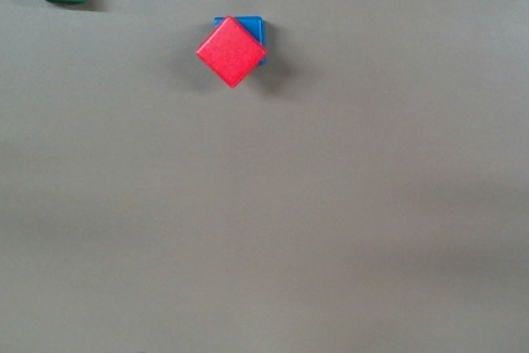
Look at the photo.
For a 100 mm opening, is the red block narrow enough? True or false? true
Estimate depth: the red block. Along the camera's viewing axis, the red block is 462 mm out.
